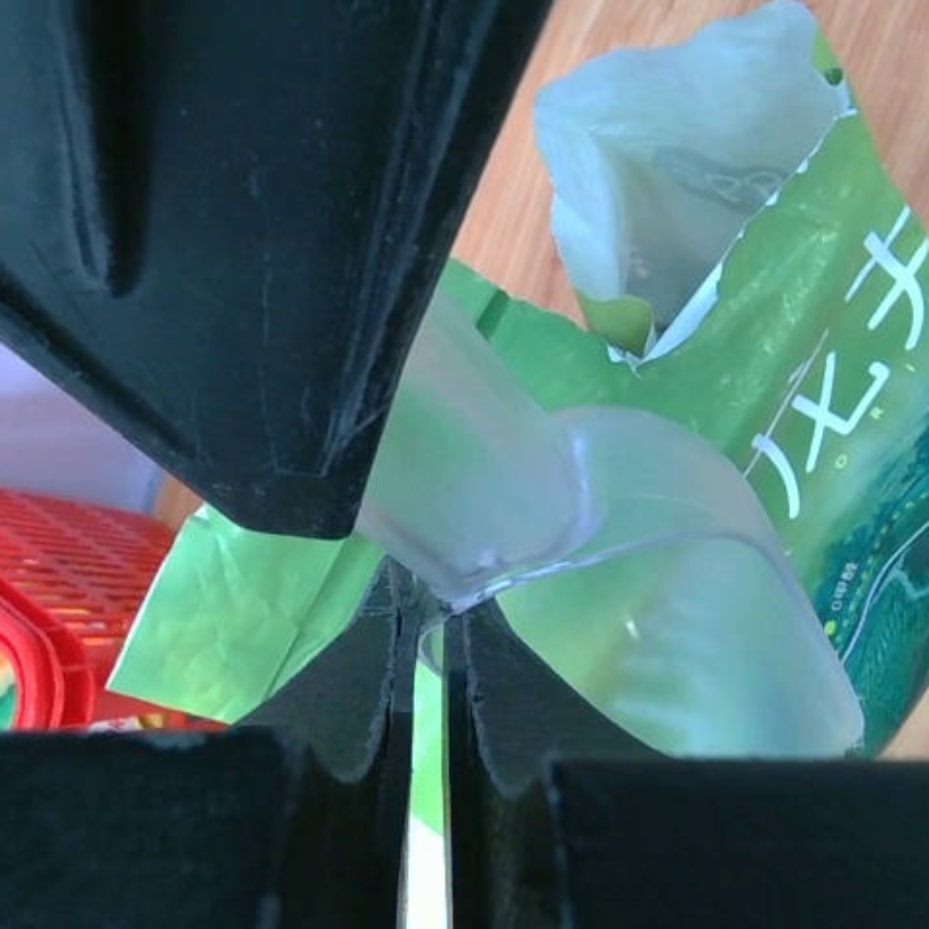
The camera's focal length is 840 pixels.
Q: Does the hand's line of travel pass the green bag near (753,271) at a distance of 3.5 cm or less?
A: no
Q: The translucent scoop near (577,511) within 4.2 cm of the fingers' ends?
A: yes
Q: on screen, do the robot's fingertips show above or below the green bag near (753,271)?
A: In the camera image, the robot's fingertips are below the green bag near (753,271).
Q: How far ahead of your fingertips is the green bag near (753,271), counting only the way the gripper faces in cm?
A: Estimated 5.8 cm.
